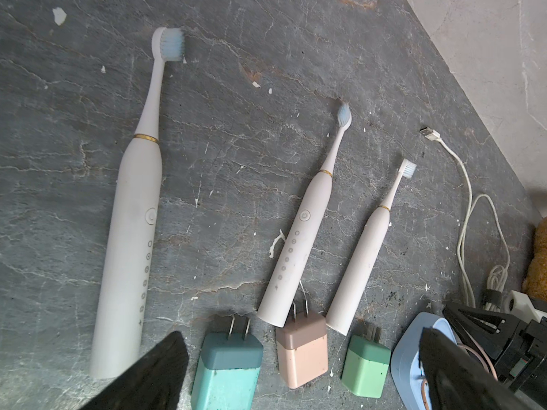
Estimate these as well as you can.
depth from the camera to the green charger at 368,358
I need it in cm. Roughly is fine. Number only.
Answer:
24
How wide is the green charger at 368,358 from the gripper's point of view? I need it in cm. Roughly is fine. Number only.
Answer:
4
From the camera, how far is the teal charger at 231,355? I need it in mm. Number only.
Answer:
175
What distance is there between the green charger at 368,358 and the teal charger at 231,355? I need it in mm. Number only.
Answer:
139
